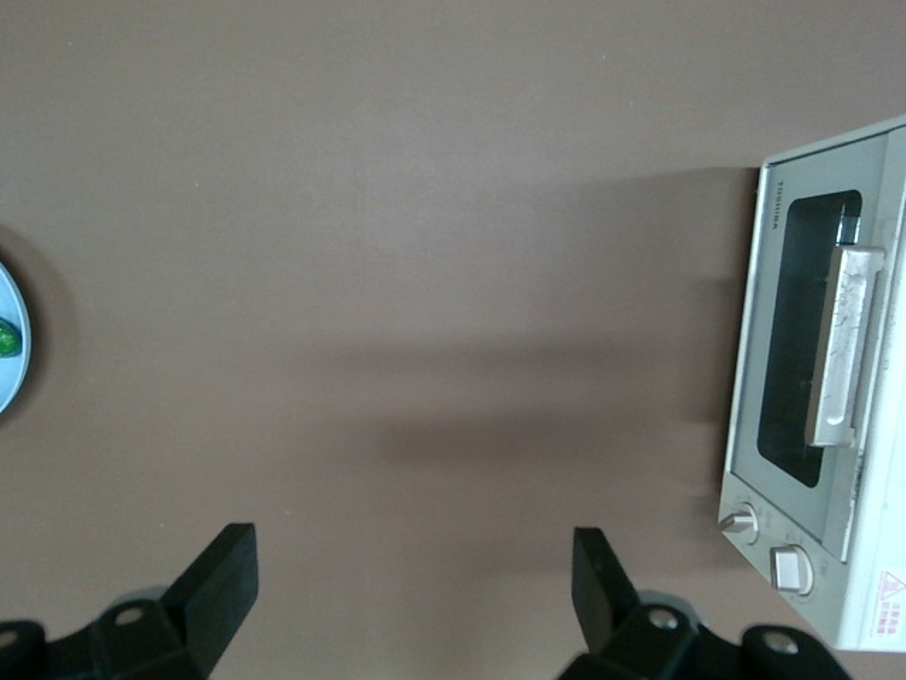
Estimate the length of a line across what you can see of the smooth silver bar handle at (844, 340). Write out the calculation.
Real size ~ 13.3 cm
Endpoints: (828, 445), (859, 246)
Size in the image = sqrt((859 - 828)**2 + (445 - 246)**2) = 201 px
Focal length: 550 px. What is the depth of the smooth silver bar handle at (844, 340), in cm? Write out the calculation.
Distance from the camera = focal length * real size / size in the image = 550 * 13.3 / 201 = 36.4 cm
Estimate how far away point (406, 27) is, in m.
0.500
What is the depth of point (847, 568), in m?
0.371
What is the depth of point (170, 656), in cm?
7.8
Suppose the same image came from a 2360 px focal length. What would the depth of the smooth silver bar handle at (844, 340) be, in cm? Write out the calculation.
Distance from the camera = focal length * real size / size in the image = 2360 * 13.3 / 201 = 156.2 cm
